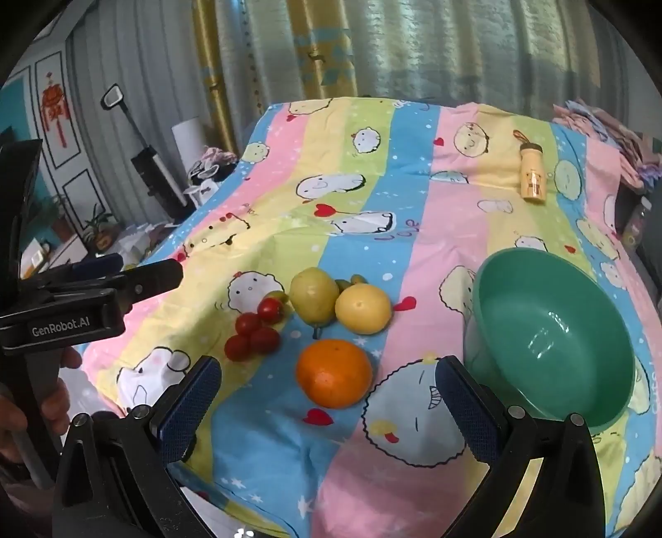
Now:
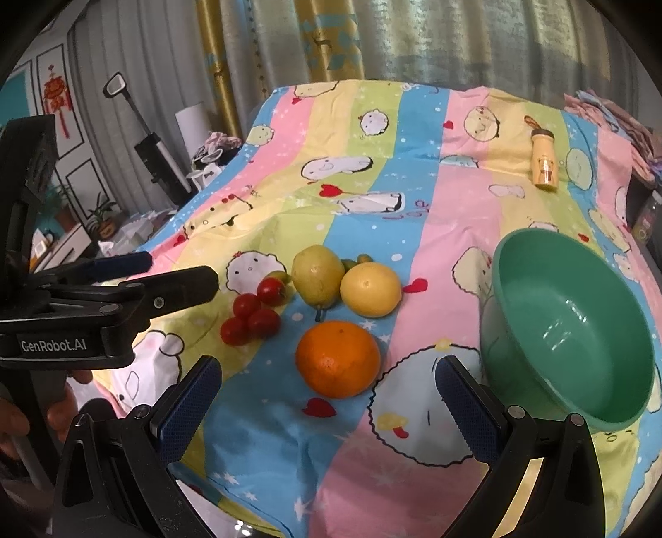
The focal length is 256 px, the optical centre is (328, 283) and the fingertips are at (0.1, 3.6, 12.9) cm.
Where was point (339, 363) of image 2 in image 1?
[335, 377]
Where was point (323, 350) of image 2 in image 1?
[320, 365]
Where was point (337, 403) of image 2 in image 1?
[334, 412]
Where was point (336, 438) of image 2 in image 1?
[334, 443]
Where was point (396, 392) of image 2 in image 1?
[387, 402]
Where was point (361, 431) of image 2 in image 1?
[356, 437]
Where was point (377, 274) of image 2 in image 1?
[369, 294]
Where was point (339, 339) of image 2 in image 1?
[335, 355]
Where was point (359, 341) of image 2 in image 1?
[353, 357]
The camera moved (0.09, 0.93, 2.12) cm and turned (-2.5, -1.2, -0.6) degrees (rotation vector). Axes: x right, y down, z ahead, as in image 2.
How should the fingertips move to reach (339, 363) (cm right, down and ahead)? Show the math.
In image 1: (335, 377)
Lens distortion: small
Corrected for the turn = (335, 377) rotated by (2.5, 1.2, 0.6) degrees = (339, 365)
Shift in y = 365 - 363 = 2 px, too small to triangulate
Depth by eye ≈ 17.2 cm
Right of the camera ≈ 0.7 cm
Down from the camera ≈ 5.6 cm
From the fingertips = (right, down, depth) - fingertips = (0.7, 5.6, 17.2) - (0.1, 3.6, 12.9) = (0.6, 2.0, 4.3) cm
Between the fingers? no
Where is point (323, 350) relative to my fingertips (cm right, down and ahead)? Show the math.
In image 1: (320, 365)
Lens distortion: small
Corrected for the turn = (320, 365) rotated by (2.5, 1.2, 0.6) degrees = (325, 353)
Shift in y = 353 - 350 = 3 px, too small to triangulate
Depth by eye ≈ 17.9 cm
Right of the camera = (x - centre x) * depth / focal length = (323 - 328) * 17.9 / 256 = -0.3 cm
Down from the camera = (y - centre y) * depth / focal length = (350 - 283) * 17.9 / 256 = 4.7 cm
From the fingertips = (right, down, depth) - fingertips = (-0.3, 4.7, 17.9) - (0.1, 3.6, 12.9) = (-0.4, 1.1, 5.0) cm
Between the fingers? no
